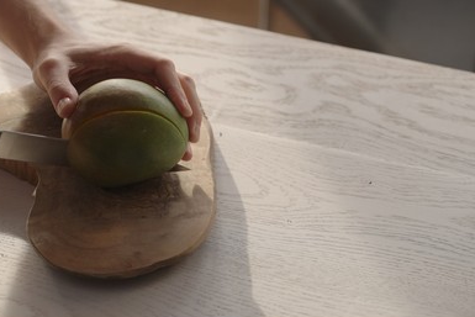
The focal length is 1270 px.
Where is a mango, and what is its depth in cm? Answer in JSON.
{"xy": [123, 133], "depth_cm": 119.3}
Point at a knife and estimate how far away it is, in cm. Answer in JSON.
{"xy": [24, 147], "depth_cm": 123.2}
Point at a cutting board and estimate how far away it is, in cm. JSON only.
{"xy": [105, 212], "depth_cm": 122.1}
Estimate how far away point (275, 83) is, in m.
1.455
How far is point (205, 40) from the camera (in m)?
1.536
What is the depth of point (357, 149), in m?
1.353
